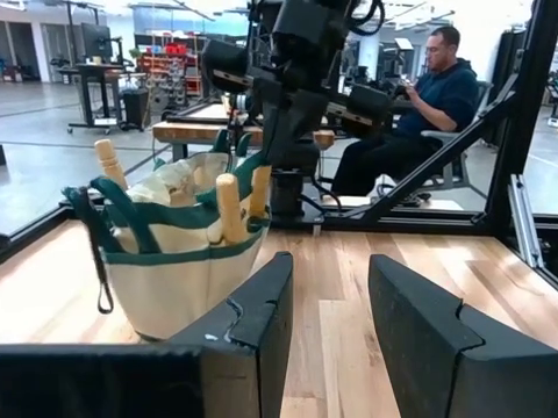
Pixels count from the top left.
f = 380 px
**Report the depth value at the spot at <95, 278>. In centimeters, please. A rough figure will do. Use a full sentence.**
Looking through the camera, the spot at <95, 278> is about 48 cm away.

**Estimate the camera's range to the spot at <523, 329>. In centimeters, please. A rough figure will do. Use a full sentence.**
The z-distance from the camera to the spot at <523, 329> is 39 cm.

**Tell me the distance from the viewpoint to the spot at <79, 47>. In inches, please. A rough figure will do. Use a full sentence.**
Measured from the camera, the spot at <79, 47> is 192 in away.

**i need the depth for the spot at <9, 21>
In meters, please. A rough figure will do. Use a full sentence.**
The camera is separated from the spot at <9, 21> by 4.82 m.

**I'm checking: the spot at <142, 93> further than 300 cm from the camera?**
Yes

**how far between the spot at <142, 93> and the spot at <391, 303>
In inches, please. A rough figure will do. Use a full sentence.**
The direct distance between the spot at <142, 93> and the spot at <391, 303> works out to 218 in.

